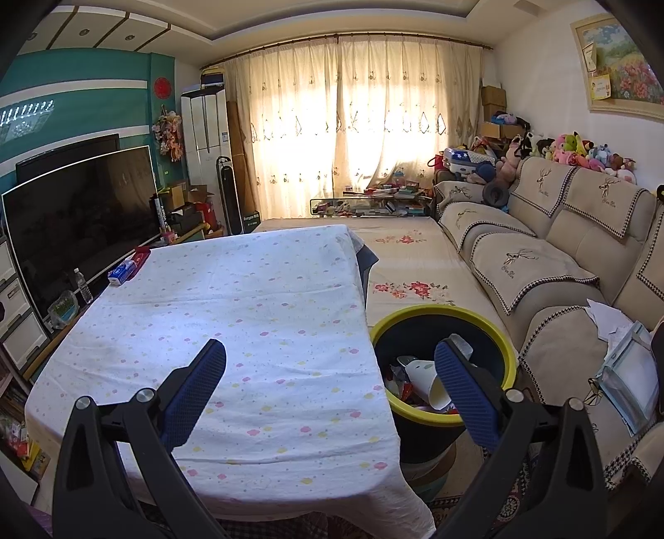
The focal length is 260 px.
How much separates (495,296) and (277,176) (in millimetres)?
2649

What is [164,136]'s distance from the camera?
6.277 ft

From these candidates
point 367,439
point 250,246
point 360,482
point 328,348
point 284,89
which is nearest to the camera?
point 360,482

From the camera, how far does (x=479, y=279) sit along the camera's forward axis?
1.249 m

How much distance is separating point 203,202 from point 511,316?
2681mm

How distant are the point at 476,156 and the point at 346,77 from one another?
1.630 meters

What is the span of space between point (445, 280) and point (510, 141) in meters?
1.710

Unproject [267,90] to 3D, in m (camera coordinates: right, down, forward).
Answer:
(-0.728, -2.126, 2.374)

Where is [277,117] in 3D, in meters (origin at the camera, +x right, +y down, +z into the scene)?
(-0.613, -1.791, 2.545)

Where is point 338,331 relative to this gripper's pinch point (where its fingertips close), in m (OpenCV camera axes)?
(0.010, 0.041, 0.194)

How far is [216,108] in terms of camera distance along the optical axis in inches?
85.05

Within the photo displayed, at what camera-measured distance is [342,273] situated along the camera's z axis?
0.452m

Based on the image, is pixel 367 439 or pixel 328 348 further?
pixel 328 348

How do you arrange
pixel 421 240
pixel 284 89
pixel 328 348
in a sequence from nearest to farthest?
1. pixel 328 348
2. pixel 421 240
3. pixel 284 89

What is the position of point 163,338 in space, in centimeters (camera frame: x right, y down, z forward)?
(-24.9, 10.1, 31.5)

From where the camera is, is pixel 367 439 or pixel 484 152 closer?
pixel 367 439

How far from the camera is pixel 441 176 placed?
85.47 inches

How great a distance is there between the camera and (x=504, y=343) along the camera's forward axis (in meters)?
0.316

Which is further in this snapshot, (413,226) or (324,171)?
(324,171)

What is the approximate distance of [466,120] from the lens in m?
2.223

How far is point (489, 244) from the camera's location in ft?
3.854

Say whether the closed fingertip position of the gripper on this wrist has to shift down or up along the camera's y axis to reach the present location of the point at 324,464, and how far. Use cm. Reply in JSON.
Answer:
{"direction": "down", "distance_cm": 12.7}

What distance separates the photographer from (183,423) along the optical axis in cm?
6.4

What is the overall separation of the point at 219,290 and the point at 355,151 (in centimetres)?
268.8

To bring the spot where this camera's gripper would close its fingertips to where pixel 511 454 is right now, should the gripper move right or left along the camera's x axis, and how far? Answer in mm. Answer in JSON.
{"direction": "right", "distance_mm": 44}

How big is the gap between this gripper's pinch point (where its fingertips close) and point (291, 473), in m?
0.141

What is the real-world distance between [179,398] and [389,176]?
117.49 inches
